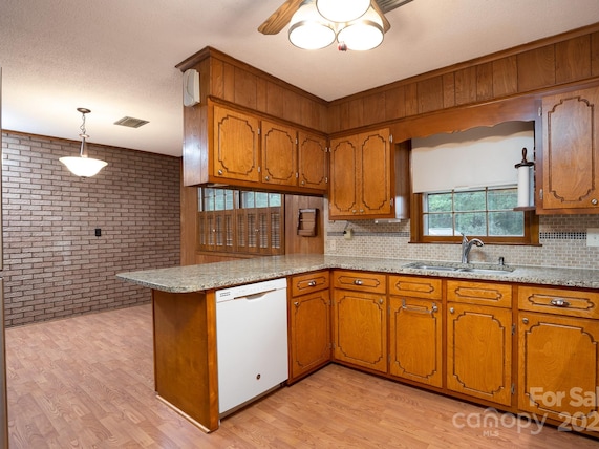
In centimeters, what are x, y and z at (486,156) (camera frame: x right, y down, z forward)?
(154, -56, 275)

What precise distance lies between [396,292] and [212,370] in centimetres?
143

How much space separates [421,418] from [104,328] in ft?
12.5

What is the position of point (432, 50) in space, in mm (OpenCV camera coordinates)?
(972, -1264, 2437)

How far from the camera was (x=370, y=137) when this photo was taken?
3.11 meters

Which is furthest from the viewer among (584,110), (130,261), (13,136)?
(130,261)

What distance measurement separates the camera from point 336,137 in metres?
3.41

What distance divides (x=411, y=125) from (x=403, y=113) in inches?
5.4

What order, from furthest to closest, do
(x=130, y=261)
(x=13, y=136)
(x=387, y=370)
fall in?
1. (x=130, y=261)
2. (x=13, y=136)
3. (x=387, y=370)

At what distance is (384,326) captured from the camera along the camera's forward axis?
2.66 metres

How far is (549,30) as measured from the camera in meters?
2.17

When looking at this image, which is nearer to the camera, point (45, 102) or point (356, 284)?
point (356, 284)

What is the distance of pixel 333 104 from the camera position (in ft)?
11.3

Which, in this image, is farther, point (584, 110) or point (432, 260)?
point (432, 260)

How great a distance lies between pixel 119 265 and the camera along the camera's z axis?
5.25 meters

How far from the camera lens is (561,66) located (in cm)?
224

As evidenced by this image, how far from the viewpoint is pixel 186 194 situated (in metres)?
6.03

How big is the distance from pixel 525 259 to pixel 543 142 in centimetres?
88

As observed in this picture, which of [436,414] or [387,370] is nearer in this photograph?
[436,414]

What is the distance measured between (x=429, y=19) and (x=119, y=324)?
4670mm

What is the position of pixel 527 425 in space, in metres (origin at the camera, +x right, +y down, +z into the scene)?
(1.41, 1.24, 2.07)

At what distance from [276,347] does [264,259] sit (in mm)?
1069

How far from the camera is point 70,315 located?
477cm
